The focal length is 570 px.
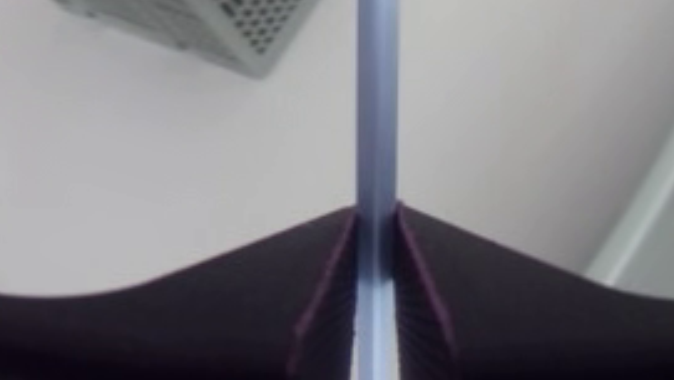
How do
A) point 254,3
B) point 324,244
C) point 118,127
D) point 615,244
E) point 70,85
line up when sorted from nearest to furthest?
1. point 324,244
2. point 615,244
3. point 254,3
4. point 118,127
5. point 70,85

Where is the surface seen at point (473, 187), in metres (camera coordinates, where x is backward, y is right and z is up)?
(-0.242, 0.059, 0.000)

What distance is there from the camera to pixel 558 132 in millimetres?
236

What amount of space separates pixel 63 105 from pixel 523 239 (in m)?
0.29

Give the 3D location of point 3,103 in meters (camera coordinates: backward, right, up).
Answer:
(-0.371, -0.252, 0.052)

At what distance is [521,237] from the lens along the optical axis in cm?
22.9

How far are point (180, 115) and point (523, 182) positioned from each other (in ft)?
0.61

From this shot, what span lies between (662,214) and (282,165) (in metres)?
0.18

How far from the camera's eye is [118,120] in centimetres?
32.4

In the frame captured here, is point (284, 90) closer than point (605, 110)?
No

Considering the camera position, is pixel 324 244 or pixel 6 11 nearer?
pixel 324 244

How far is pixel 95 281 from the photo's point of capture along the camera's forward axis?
0.29 m

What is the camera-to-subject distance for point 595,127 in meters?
0.23

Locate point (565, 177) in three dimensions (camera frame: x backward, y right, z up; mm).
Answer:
(-229, 97, 3)

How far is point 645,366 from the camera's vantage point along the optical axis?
3.9 cm

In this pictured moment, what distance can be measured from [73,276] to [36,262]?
1.42 inches

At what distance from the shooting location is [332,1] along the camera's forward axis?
29.9cm

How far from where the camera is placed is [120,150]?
315mm

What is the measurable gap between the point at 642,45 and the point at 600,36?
0.071ft

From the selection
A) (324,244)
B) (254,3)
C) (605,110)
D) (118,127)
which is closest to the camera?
(324,244)

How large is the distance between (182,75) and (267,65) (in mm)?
59

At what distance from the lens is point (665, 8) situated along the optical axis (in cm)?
23.3

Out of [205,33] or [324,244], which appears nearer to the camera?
[324,244]
